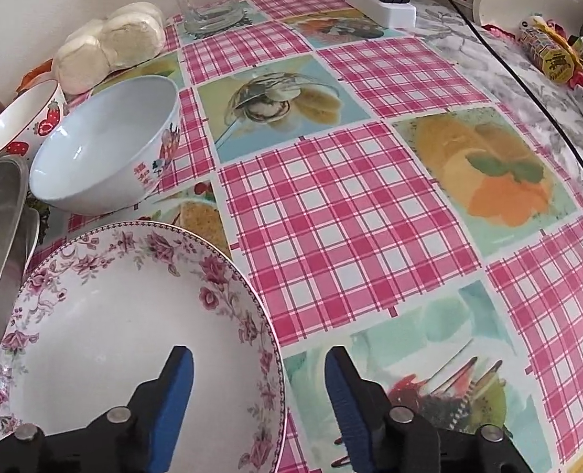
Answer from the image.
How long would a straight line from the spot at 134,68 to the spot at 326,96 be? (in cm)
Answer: 25.1 cm.
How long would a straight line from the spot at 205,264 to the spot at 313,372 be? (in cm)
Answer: 7.2 cm.
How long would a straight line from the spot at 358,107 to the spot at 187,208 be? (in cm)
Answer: 14.9 cm.
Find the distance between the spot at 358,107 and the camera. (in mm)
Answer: 232 mm.
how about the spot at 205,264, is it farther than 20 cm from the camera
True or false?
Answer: False.
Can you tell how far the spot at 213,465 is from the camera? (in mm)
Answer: 111 mm.
